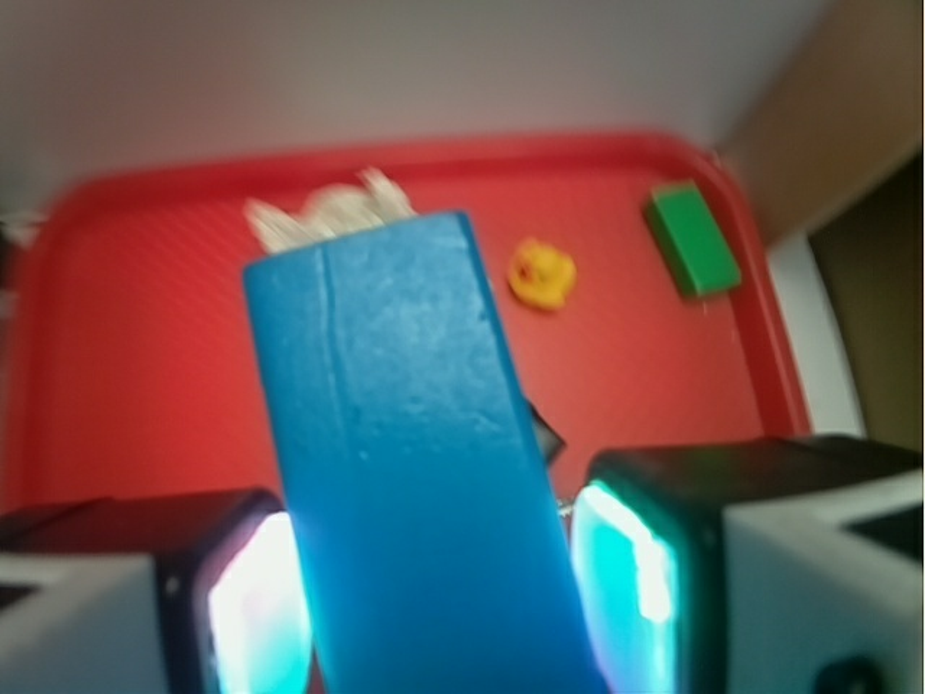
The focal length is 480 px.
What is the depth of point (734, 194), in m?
0.277
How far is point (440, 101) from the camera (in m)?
0.263
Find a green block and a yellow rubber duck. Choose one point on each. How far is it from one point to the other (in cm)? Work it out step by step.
Green block: at (695, 249), depth ≈ 26.3 cm
Yellow rubber duck: at (541, 273), depth ≈ 26.2 cm
Difference across the image ≈ 9.0 cm
Depth difference = 26.3 - 26.2 = 0.1 cm
Total distance = sqrt(difference across the image^2 + depth difference^2) = sqrt(9.0^2 + 0.1^2) = 9.0 cm
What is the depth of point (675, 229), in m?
0.266
